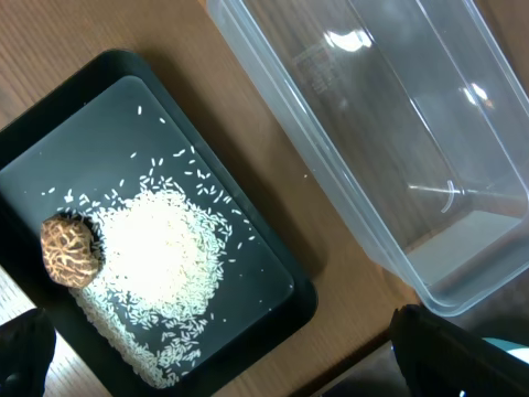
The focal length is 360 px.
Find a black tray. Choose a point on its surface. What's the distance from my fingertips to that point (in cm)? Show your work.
Where the fingertips would meet: pixel (220, 325), depth ≈ 9.5 cm
Black tray: pixel (24, 163), depth ≈ 31.2 cm
Forward = object depth - fingertip depth = 31.2 - 9.5 = 21.7 cm
Right of the fingertips ≈ -17.4 cm
Down from the fingertips ≈ -6.5 cm
Straight-line distance = sqrt(forward^2 + right^2 + down^2) = sqrt(21.7^2 + (-17.4)^2 + (-6.5)^2) = 28.6 cm
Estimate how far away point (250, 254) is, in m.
0.33
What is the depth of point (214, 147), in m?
0.32
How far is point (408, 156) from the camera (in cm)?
33.4
